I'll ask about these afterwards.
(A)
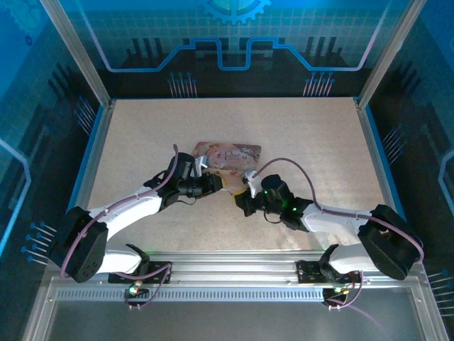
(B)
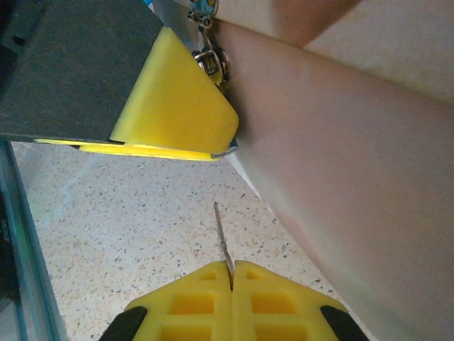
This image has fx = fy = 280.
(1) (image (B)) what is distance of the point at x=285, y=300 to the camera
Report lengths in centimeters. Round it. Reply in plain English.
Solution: 7 centimeters.
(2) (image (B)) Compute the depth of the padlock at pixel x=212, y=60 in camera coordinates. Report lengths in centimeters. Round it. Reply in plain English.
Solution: Depth: 10 centimeters.
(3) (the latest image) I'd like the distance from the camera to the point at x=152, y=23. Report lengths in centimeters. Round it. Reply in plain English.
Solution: Estimated at 8 centimeters.
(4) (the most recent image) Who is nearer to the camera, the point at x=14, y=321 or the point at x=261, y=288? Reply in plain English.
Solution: The nearer one is the point at x=261, y=288.
